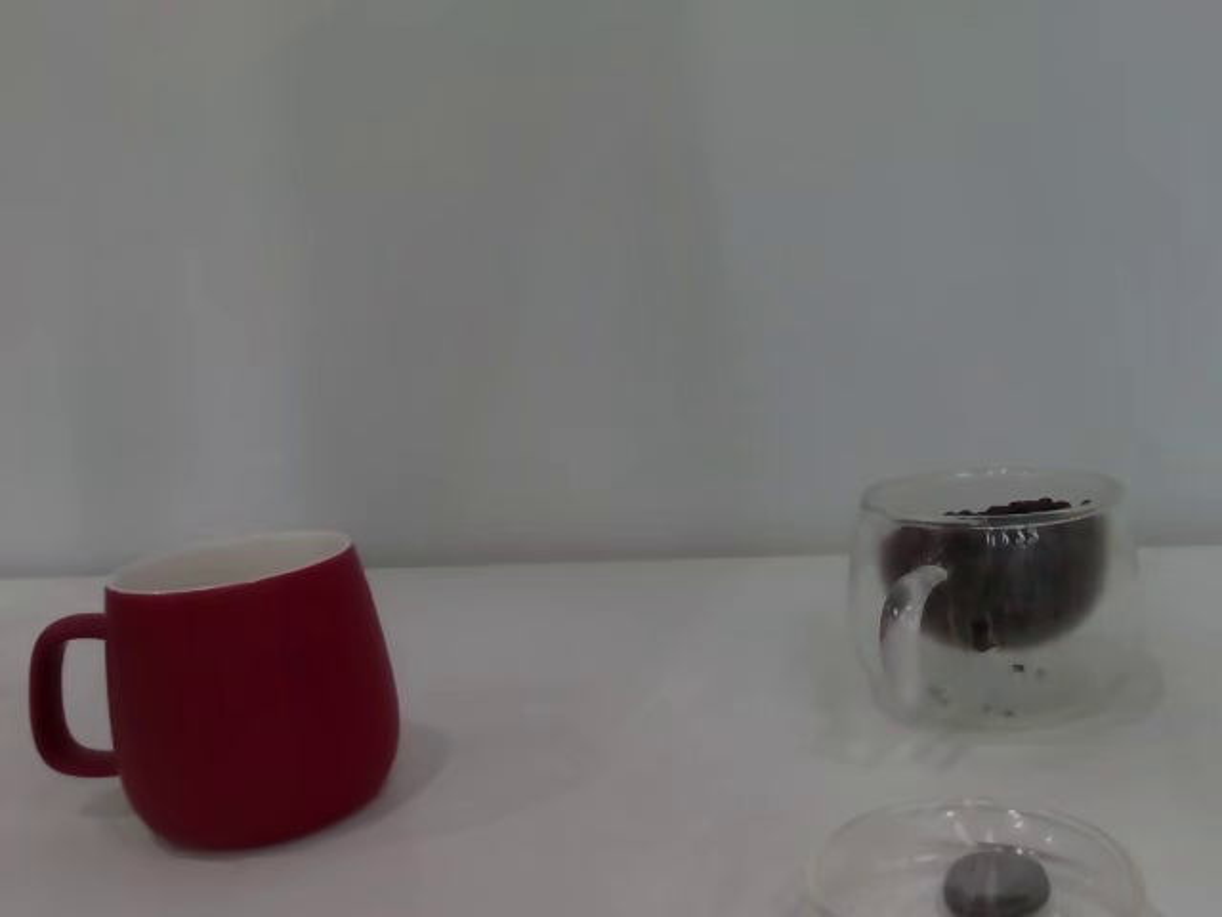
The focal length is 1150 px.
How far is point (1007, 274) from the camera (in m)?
0.591
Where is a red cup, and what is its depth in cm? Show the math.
Pixel: (239, 688)
Edges: (35, 741), (391, 662)
Size in pixels = sqrt((391 - 35)^2 + (741 - 662)^2) = 365 px
Physical size ≈ 12.0 cm
Depth = focal length * physical size / size in pixels = 1150 * 12.0 / 365 = 37.8 cm
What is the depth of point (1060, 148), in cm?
56.9
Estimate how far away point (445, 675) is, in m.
0.496
